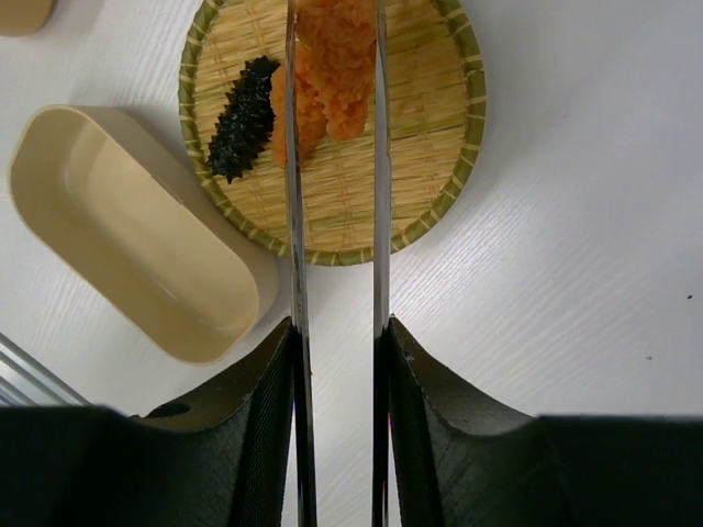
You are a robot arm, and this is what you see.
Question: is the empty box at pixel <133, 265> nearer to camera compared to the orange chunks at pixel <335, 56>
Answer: nope

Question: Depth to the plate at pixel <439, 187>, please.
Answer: 9.5in

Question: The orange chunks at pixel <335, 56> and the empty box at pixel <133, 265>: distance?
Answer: 8.9in

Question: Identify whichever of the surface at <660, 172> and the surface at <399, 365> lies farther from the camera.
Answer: the surface at <660, 172>

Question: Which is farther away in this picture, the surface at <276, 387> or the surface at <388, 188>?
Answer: the surface at <388, 188>

